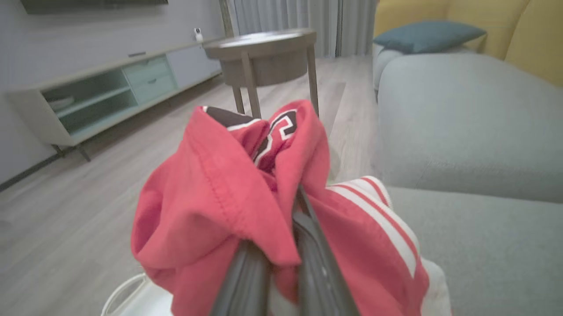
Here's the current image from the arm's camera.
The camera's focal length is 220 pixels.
Input: How far away does the point at column 488, row 174 sit from the point where this was shot?
Output: 0.42m.
Input: How do the point at column 469, row 268 and the point at column 457, row 30 compare, which is closer to the camera?
Output: The point at column 469, row 268.
Input: the depth at the point at column 161, row 104?
Output: 2.28m.
